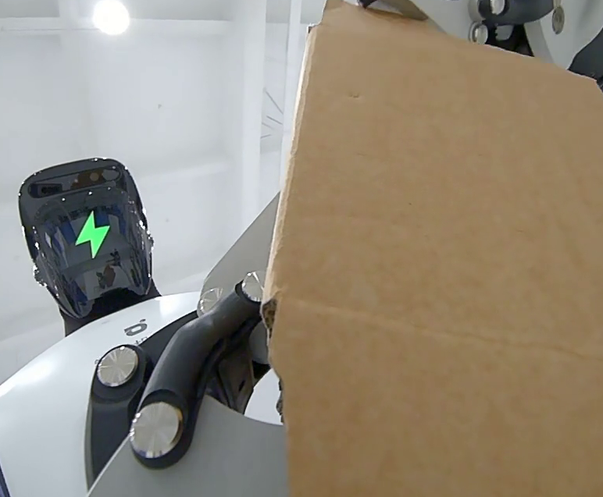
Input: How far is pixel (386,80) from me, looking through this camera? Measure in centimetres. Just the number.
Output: 8.5
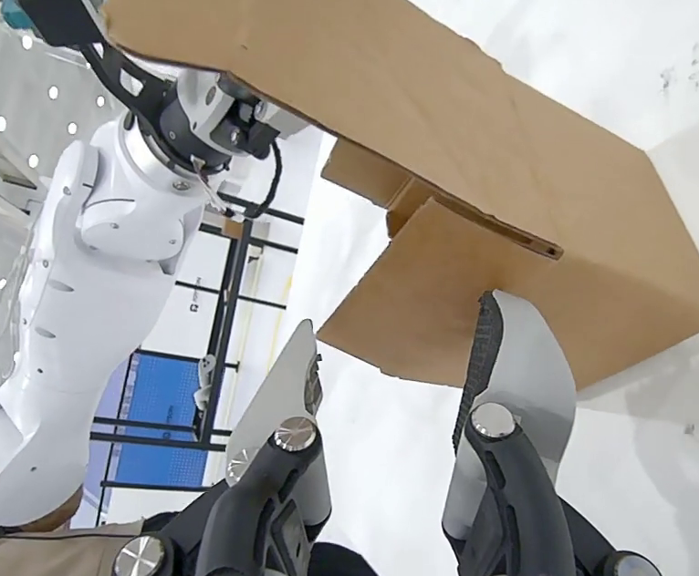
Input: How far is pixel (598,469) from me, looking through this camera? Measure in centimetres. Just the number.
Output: 15.6
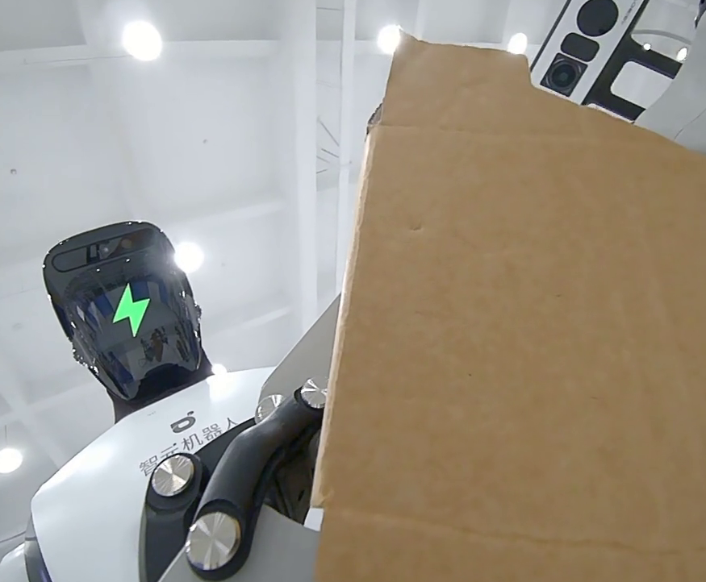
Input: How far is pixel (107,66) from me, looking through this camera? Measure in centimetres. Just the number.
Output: 279.5
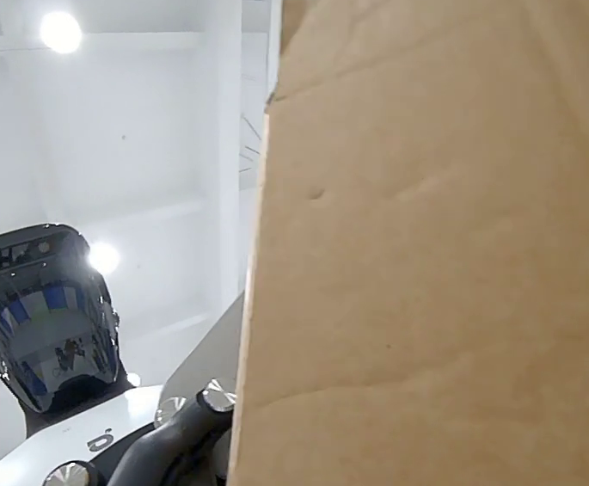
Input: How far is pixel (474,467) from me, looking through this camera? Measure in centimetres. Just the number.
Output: 5.6
